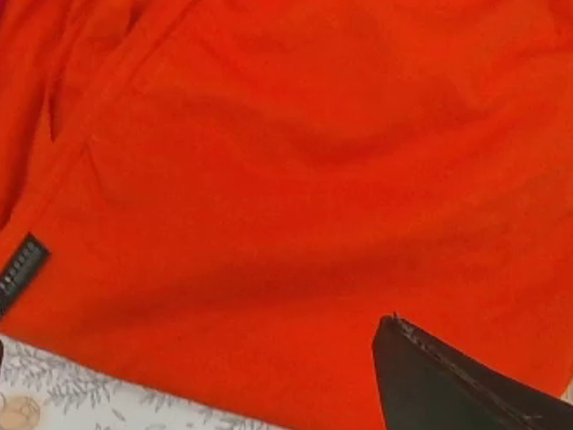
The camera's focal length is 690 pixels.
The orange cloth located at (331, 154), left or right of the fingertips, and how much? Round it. 6 cm to the right, approximately.
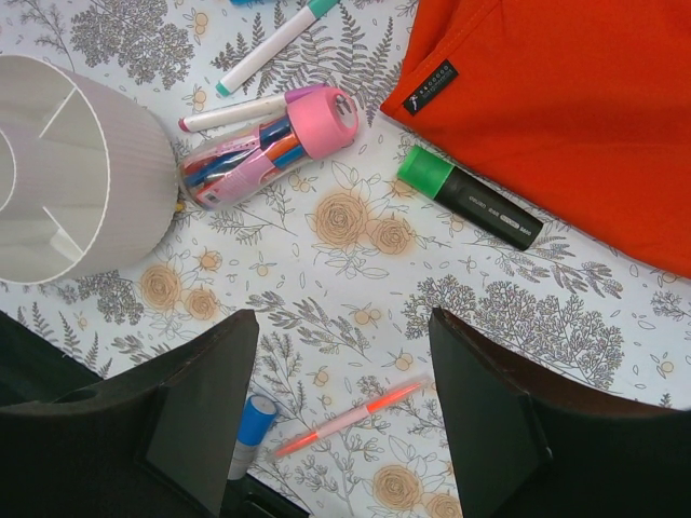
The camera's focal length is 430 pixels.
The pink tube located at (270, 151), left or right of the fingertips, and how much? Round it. 5 cm to the left, approximately.
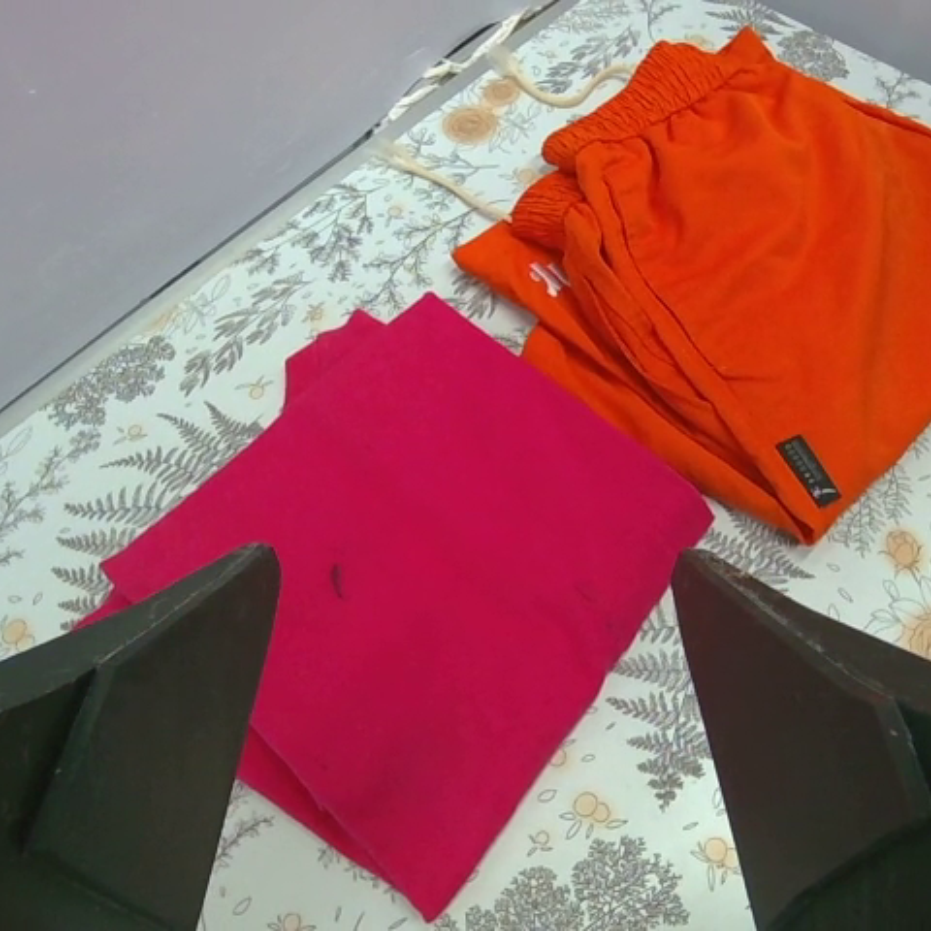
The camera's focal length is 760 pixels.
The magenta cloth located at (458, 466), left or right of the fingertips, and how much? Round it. 1 cm to the left, approximately.
